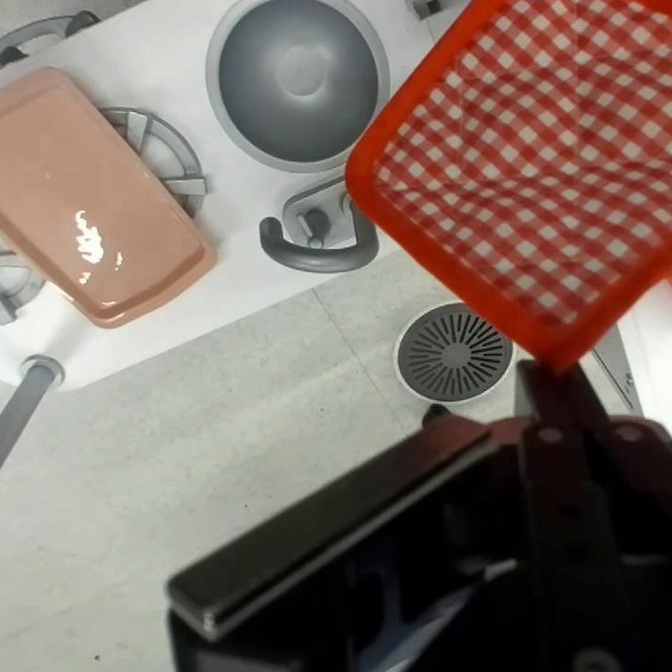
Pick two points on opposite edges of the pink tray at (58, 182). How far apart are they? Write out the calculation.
True span ≈ 14.7 cm
Edge pixels: (18, 252), (133, 151)
Apparent span = √((133 - 18)² + (252 - 151)²) = 153 px
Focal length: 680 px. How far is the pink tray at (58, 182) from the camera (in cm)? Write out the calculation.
Distance = focal length × true span / apparent span = 680 × 14.7 / 153 = 65.3 cm
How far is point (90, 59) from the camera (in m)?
0.596
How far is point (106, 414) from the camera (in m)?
1.318
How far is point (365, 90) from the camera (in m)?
0.634
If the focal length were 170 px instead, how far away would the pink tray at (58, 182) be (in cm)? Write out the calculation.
Distance = focal length × true span / apparent span = 170 × 14.7 / 153 = 16.3 cm
